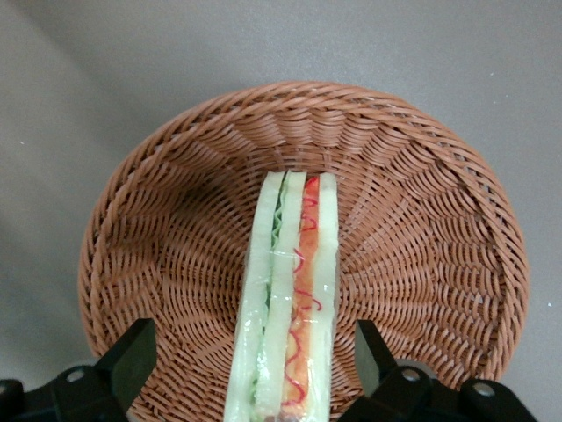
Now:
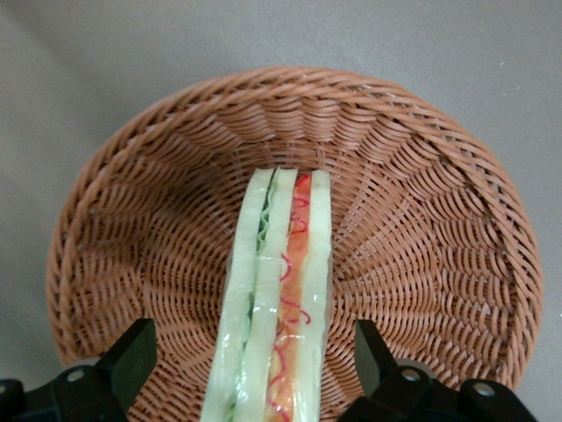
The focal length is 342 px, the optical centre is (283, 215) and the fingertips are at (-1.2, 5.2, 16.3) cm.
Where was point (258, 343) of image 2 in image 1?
[276, 327]
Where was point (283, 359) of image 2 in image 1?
[298, 341]
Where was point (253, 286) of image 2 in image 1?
[269, 277]
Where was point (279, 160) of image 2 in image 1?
[289, 163]
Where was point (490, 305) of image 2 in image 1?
[482, 295]
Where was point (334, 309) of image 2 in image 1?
[339, 300]
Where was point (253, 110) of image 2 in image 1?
[267, 119]
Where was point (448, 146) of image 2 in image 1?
[442, 151]
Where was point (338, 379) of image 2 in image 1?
[343, 365]
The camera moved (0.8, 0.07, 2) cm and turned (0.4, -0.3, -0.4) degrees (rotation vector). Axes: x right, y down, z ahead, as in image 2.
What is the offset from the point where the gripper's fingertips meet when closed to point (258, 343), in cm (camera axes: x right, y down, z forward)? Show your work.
In image 1: (276, 327)
Lens distortion: small
With the camera's turn undone = (276, 327) rotated by (-0.4, 0.3, 0.4) degrees = (277, 330)
Shift in x = 277 - 258 = 19 px
Pixels from centre = 277 - 283 = -6 px
Depth = (focal length * move right - pixels from centre * move ahead) / shift = (342 * 0.8 - (-6) * 2) / 19 = (273.6 - (-12)) / 19 = 285.6 / 19 = 15.0 cm
Right of the camera = (x - centre x) * depth / focal length = (258 - 283) * 15.0 / 342 = -1.1 cm
Down from the camera = (y - centre y) * depth / focal length = (343 - 215) * 15.0 / 342 = 5.6 cm
Offset = (right, down, depth) - fingertips = (-1.1, 5.6, 15.0) - (-1.2, 5.2, 16.3) = (0.1, 0.4, -1.3) cm
Would the fingertips close on that exact spot? yes
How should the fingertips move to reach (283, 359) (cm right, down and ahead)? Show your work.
In image 1: (298, 341)
Lens distortion: small
With the camera's turn undone = (298, 341) rotated by (-0.4, 0.3, 0.4) degrees = (299, 344)
Shift in x = 299 - 283 = 16 px
Pixels from centre = 299 - 283 = 16 px
Depth = (focal length * move right - pixels from centre * move ahead) / shift = (342 * 0.8 - 16 * 2) / 16 = (273.6 - 32) / 16 = 241.6 / 16 = 15.1 cm
Right of the camera = (x - centre x) * depth / focal length = (283 - 283) * 15.1 / 342 = 0.0 cm
Down from the camera = (y - centre y) * depth / focal length = (359 - 215) * 15.1 / 342 = 6.4 cm
Offset = (right, down, depth) - fingertips = (0.0, 6.4, 15.1) - (-1.2, 5.2, 16.3) = (1.2, 1.2, -1.2) cm
Would the fingertips close on that exact spot? yes
